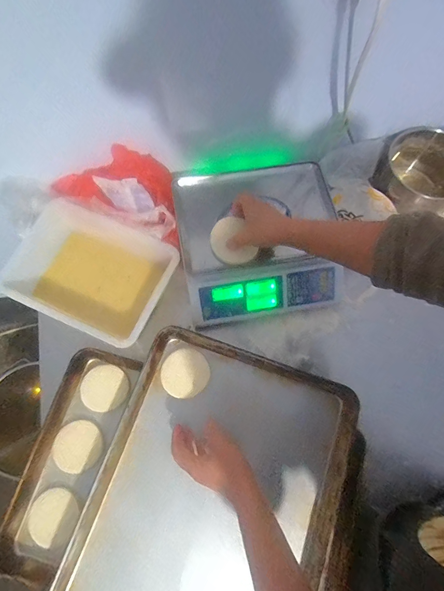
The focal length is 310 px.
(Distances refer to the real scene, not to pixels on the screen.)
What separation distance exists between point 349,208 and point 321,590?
2.475 feet

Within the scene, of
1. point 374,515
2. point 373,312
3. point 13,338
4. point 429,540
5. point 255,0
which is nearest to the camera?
point 429,540

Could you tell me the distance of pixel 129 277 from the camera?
0.73 m

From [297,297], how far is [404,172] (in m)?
0.51

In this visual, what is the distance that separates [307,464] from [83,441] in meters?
0.44

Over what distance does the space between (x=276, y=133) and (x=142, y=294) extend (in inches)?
18.68

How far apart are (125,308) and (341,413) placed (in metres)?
0.50

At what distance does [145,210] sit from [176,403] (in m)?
0.41

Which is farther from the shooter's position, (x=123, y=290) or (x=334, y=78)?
(x=123, y=290)

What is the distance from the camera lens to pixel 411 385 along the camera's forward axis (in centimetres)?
66.9

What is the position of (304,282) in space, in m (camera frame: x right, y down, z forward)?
(0.177, -0.026, 0.671)

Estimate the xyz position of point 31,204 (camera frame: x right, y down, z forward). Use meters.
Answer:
(-0.414, -0.197, 0.684)

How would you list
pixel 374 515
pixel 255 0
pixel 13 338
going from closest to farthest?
pixel 255 0 < pixel 374 515 < pixel 13 338

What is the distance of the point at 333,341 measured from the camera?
698mm

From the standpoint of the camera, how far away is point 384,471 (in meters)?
0.60

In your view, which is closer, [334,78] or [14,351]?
[334,78]

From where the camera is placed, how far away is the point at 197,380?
0.61m

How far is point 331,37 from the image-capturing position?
0.53 meters

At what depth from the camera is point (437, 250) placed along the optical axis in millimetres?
357

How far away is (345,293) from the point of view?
2.339ft

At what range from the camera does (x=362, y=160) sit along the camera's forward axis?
0.75 metres

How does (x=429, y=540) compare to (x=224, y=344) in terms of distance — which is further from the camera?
(x=224, y=344)

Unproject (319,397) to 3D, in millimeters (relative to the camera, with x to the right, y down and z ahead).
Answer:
(187, 197, 588)
